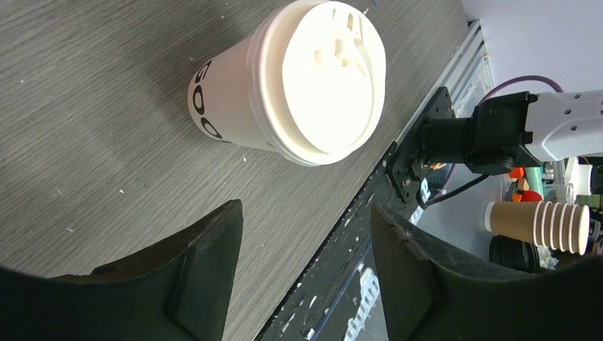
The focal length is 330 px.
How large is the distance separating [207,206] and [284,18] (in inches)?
6.13

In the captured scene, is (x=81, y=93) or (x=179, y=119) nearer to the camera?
(x=81, y=93)

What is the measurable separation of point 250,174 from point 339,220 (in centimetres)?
13.2

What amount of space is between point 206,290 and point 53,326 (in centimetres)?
5.5

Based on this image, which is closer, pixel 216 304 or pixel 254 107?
pixel 216 304

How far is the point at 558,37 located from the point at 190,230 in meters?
0.71

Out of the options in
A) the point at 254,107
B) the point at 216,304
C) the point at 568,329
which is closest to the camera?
the point at 568,329

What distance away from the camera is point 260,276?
0.971ft

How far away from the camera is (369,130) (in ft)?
0.63

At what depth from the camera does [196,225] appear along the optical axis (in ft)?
0.37

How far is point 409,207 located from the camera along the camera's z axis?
45.9 cm

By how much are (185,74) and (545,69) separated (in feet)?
2.19

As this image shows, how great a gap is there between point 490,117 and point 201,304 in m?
0.39

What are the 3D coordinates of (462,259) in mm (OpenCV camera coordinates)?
(40, 22, 81)

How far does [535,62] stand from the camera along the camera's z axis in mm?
611

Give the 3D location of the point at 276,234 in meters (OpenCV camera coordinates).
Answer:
(-0.023, 0.059, 0.305)

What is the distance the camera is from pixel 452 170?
53.7cm

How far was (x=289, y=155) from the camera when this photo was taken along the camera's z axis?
17.3 centimetres

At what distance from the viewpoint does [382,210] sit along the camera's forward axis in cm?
12.8

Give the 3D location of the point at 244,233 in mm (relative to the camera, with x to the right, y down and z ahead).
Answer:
(-48, 53, 282)

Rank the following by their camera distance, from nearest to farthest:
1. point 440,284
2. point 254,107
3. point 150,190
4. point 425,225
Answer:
point 440,284, point 254,107, point 150,190, point 425,225

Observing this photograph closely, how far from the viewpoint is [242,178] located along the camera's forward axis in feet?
0.91

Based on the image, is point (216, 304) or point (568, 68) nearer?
point (216, 304)
